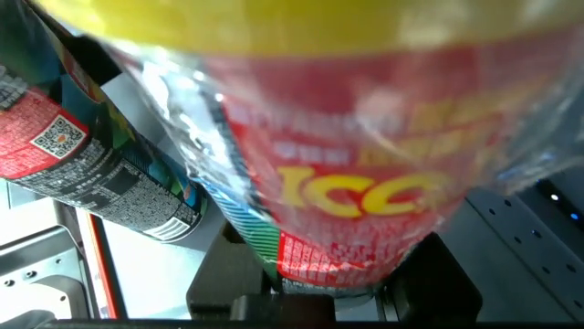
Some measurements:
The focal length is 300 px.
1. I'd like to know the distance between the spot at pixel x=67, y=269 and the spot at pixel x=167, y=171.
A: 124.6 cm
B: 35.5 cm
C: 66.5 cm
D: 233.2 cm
B
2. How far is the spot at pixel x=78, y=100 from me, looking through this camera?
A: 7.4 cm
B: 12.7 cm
B
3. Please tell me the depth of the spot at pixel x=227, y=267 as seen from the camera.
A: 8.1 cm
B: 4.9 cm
A
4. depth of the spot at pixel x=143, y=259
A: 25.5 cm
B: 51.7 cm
A
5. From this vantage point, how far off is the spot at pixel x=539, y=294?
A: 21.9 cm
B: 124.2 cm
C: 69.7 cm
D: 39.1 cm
A
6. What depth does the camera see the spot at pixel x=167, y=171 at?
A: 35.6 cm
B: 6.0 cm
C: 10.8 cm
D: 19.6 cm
D
